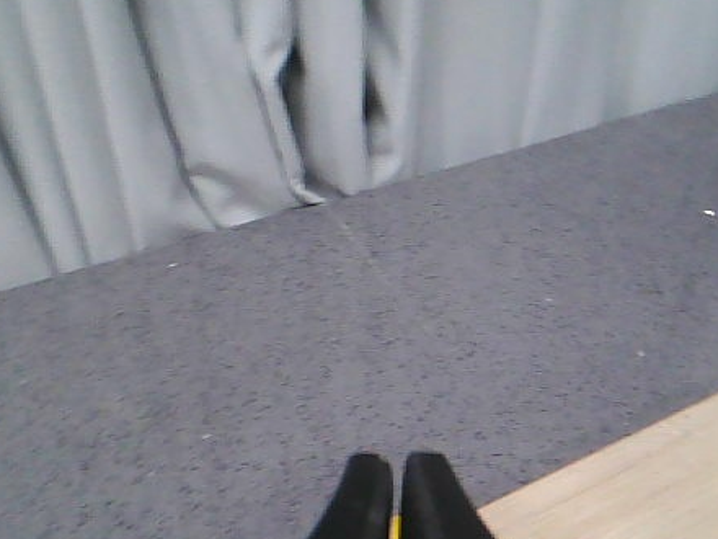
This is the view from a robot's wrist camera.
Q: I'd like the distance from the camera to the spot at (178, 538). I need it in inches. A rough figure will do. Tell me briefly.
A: The depth of the spot at (178, 538) is 16 inches.
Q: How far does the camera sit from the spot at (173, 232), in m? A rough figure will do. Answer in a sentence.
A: Measured from the camera, the spot at (173, 232) is 0.62 metres away.
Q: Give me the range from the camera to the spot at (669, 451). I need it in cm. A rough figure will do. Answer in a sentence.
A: In camera coordinates, the spot at (669, 451) has a depth of 42 centimetres.
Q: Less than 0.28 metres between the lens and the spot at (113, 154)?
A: no
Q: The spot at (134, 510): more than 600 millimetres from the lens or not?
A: no
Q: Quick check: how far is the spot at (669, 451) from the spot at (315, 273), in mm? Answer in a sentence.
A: A straight line from the spot at (669, 451) to the spot at (315, 273) would be 274 millimetres long.
